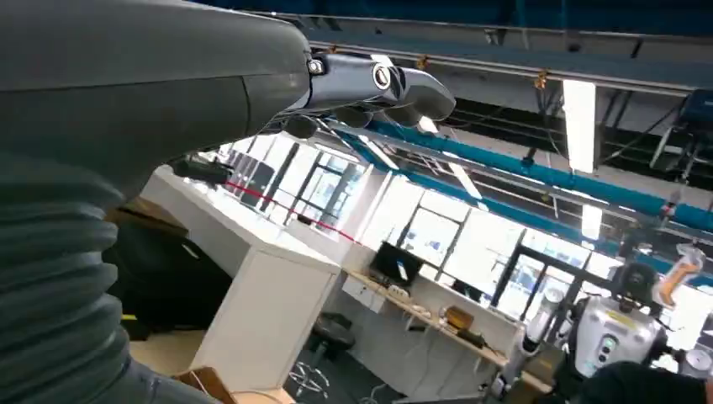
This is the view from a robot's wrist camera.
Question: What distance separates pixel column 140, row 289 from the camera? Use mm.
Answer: Roughly 607 millimetres.

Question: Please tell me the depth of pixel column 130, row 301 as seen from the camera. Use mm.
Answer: 604 millimetres, roughly.

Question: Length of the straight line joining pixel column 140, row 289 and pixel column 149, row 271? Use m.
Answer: That's roughly 0.034 metres.

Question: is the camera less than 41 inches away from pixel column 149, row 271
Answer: Yes.

